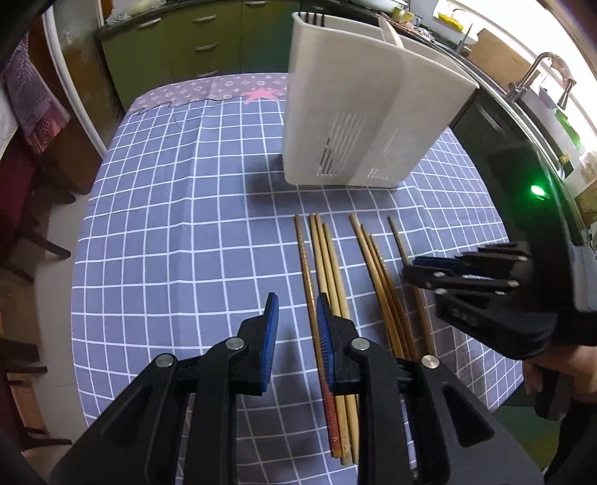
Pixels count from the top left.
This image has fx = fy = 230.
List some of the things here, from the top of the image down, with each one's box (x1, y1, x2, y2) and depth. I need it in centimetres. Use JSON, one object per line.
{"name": "blue checkered tablecloth", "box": [72, 97, 522, 485], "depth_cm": 19.5}
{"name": "wooden chopstick", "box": [349, 213, 404, 358], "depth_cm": 17.4}
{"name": "wooden chopstick", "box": [309, 214, 352, 465], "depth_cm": 15.1}
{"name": "wooden chopstick", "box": [294, 215, 342, 458], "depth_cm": 15.2}
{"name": "wooden chopstick", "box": [316, 215, 359, 464], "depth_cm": 15.3}
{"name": "wooden chopstick", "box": [369, 234, 418, 360], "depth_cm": 18.7}

